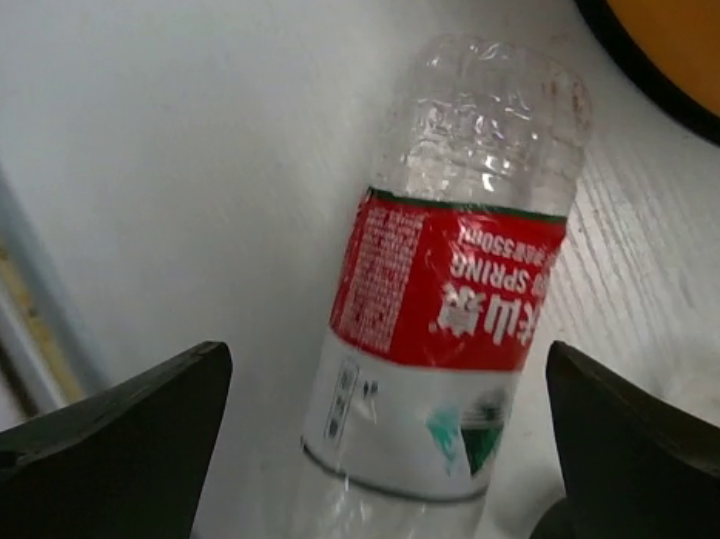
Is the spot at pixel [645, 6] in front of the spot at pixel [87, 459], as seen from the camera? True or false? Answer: false
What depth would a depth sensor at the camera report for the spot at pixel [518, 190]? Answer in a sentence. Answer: Judging by eye, the spot at pixel [518, 190] is 159 millimeters from the camera.
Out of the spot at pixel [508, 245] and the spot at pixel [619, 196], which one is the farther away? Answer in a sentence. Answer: Measured from the camera, the farther of the spot at pixel [508, 245] and the spot at pixel [619, 196] is the spot at pixel [619, 196].
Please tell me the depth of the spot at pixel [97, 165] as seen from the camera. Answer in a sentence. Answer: The spot at pixel [97, 165] has a depth from the camera of 225 millimeters.
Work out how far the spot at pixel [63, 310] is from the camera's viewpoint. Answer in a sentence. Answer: The camera is separated from the spot at pixel [63, 310] by 232 millimeters.
